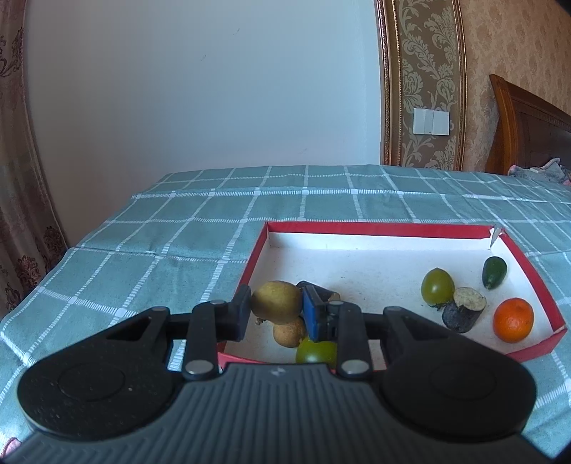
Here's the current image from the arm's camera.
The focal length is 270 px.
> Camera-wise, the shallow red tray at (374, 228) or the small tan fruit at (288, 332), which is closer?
The small tan fruit
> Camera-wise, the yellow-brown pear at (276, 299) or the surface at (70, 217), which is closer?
The yellow-brown pear at (276, 299)
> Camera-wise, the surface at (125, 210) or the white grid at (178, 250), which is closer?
The white grid at (178, 250)
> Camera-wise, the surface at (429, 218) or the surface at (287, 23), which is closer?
The surface at (429, 218)
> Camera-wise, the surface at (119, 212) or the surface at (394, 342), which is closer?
The surface at (394, 342)
